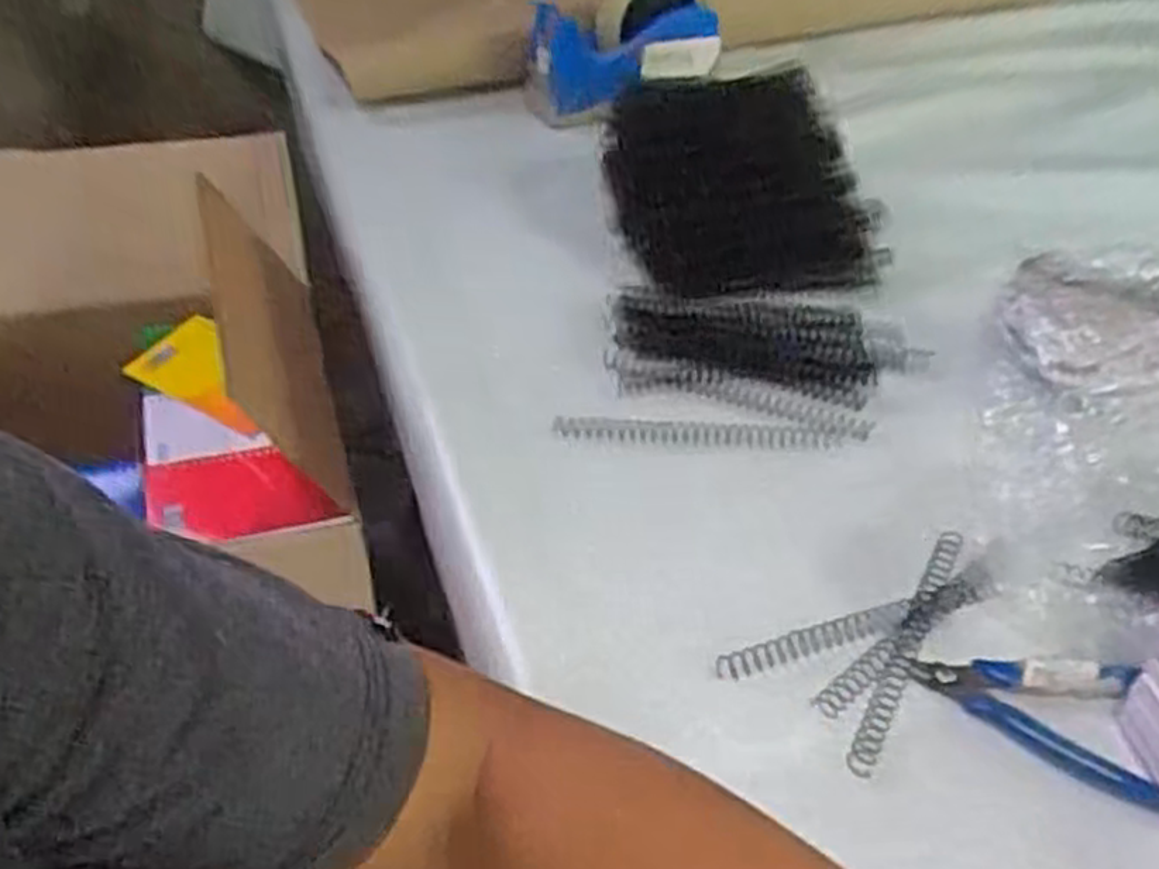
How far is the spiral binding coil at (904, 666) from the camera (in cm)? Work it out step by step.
Edges: (953, 531), (853, 774)
Physical size ≈ 12.4 cm
Size in pixels = sqrt((953 - 853)^2 + (774 - 531)^2) = 263 px
Focal length ≈ 1050 px
Distance from the camera = focal length * physical size / size in pixels = 1050 * 12.4 / 263 = 49.5 cm
